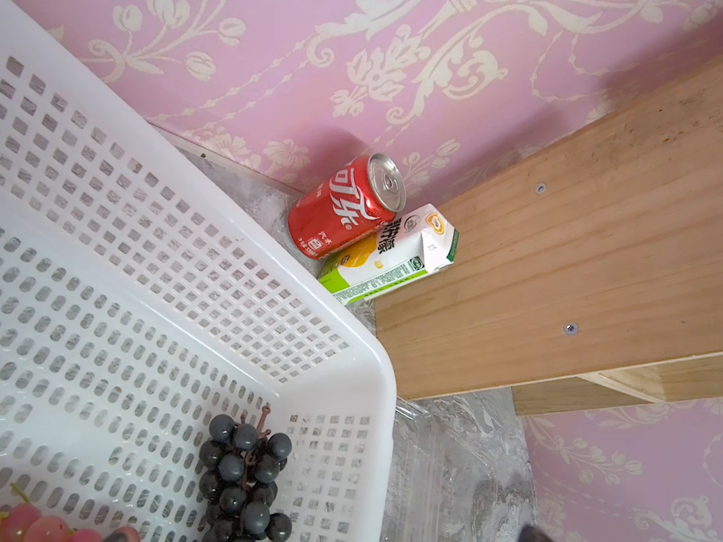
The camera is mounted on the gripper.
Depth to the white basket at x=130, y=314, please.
About 0.283 metres.

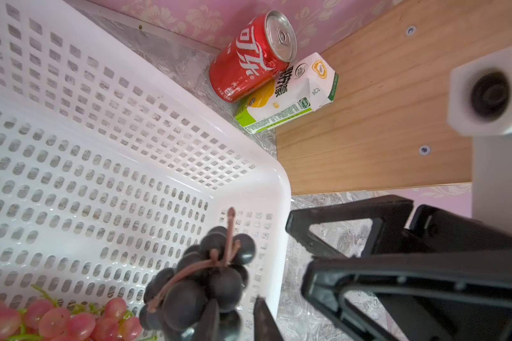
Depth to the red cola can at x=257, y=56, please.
About 0.244 metres.

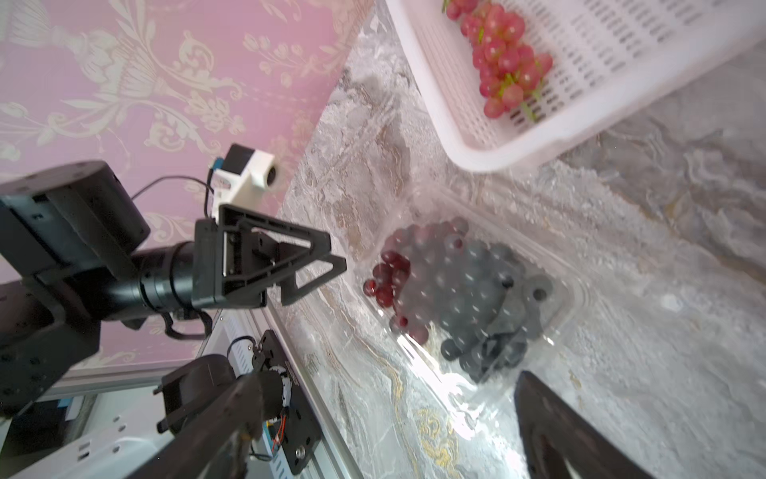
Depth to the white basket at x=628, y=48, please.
About 0.225 metres.

